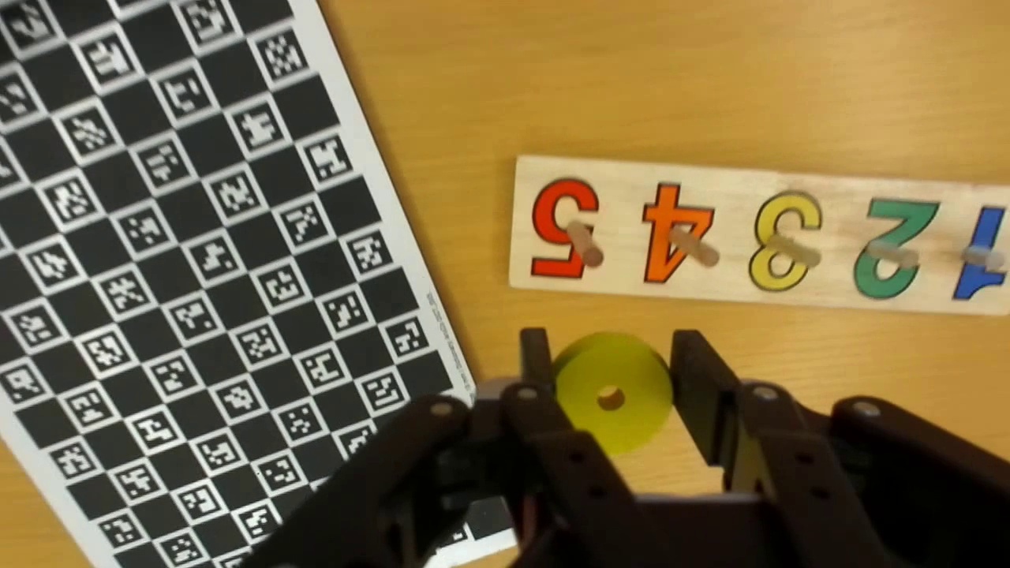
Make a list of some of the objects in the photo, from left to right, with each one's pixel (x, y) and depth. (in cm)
- black and white checkerboard: [216, 289]; 24.1 cm
- wooden number peg board: [585, 226]; 23.4 cm

